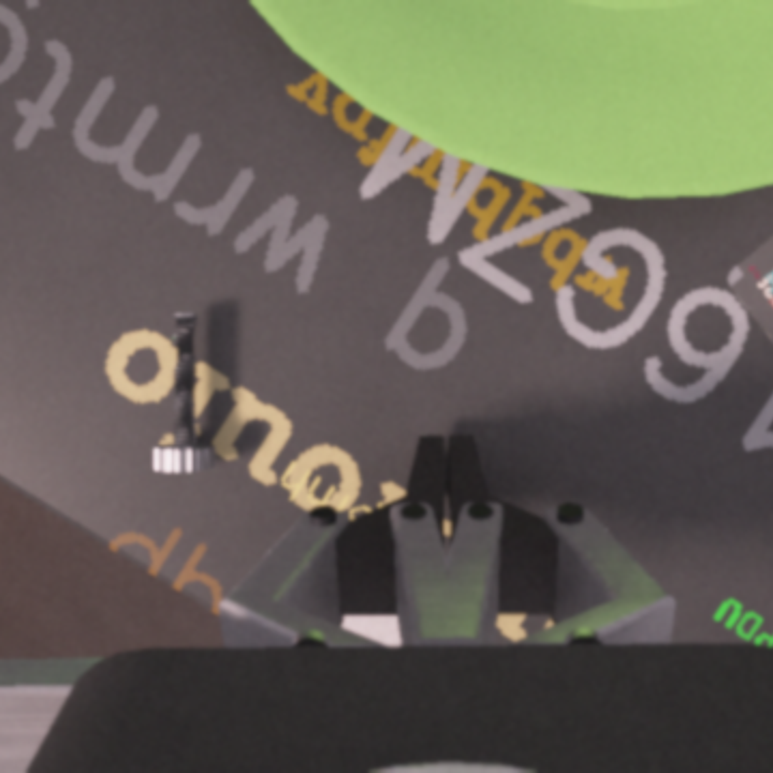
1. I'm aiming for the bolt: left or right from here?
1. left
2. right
1.
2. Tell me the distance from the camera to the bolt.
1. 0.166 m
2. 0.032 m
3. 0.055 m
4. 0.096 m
1.
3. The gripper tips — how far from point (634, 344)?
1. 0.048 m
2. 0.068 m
1.
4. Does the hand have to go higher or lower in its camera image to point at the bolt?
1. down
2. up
2.
